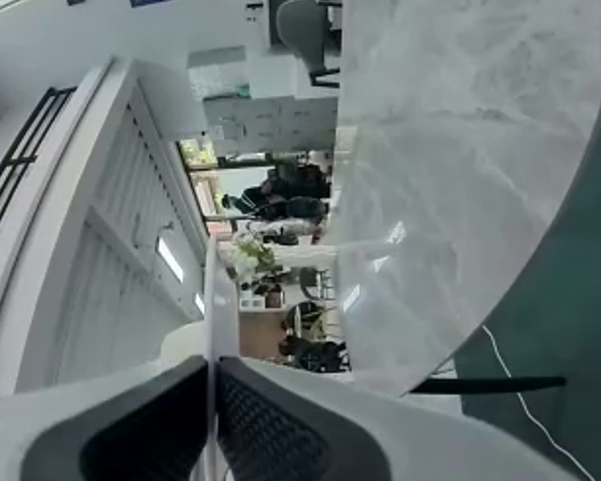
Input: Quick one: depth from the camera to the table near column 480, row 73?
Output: It's roughly 29.9 cm from the lens.
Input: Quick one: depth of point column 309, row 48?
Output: It's roughly 162.8 cm from the lens.
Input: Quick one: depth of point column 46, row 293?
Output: It's roughly 144.6 cm from the lens.
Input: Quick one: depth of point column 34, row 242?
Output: It's roughly 153.0 cm from the lens.
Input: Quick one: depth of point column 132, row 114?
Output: It's roughly 336.9 cm from the lens.
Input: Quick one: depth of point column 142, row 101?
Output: It's roughly 326.1 cm from the lens.
